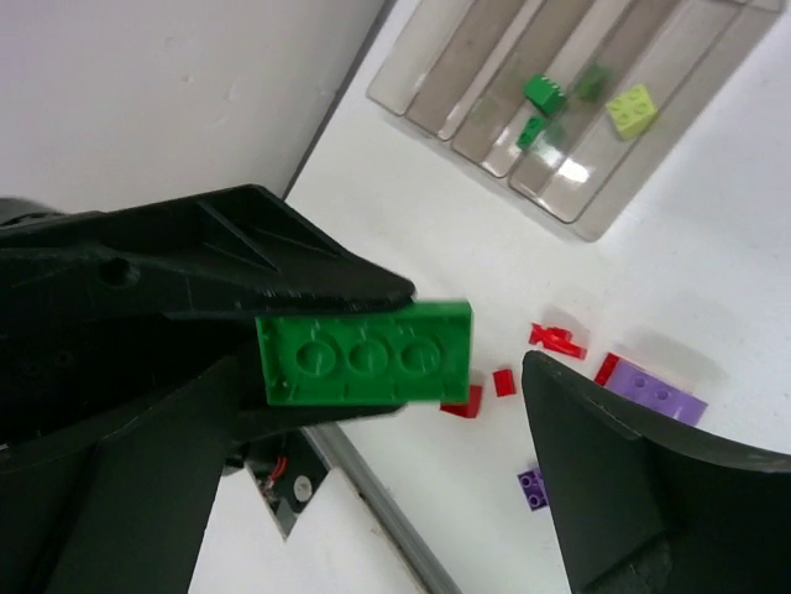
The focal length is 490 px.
Prompt: How long is the green lego near column 408, row 355 at its longest point? [millimeters]
Response: 64 millimeters

Prompt: Measure the green lego near column 408, row 355 to the red lego near column 556, row 339, straight line. [millimeters]
Response: 289 millimeters

Prompt: Distance from camera: which is greater, the green lego near column 408, row 355 or the red lego near column 556, row 339?
Response: the red lego

